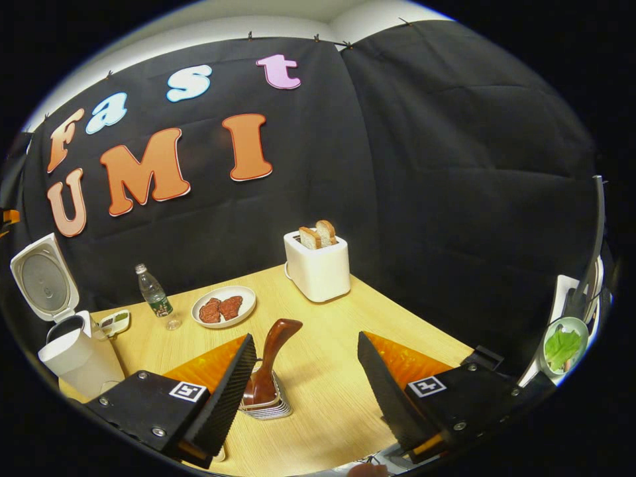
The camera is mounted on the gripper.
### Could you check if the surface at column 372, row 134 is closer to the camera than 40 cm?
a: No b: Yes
a

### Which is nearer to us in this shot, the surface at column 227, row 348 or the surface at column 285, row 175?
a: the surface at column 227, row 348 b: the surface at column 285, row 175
a

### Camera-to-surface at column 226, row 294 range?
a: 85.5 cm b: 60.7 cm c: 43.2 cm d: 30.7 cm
b

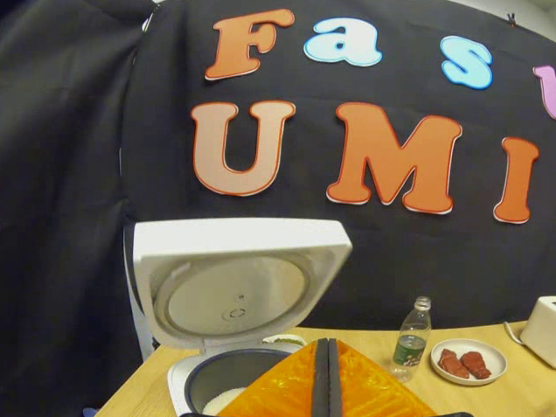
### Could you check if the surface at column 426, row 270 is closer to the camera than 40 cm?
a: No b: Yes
a

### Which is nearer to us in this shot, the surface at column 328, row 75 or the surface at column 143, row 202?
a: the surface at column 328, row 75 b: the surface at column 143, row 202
a

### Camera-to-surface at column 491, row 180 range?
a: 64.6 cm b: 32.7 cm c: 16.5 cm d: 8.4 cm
a

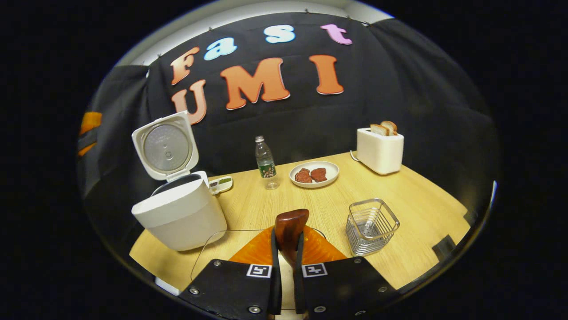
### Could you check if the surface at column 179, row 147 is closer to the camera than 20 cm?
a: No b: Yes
a

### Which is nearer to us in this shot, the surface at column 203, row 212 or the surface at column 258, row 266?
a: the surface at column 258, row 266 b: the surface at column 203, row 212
a

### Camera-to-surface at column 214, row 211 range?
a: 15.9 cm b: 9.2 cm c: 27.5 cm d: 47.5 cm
c

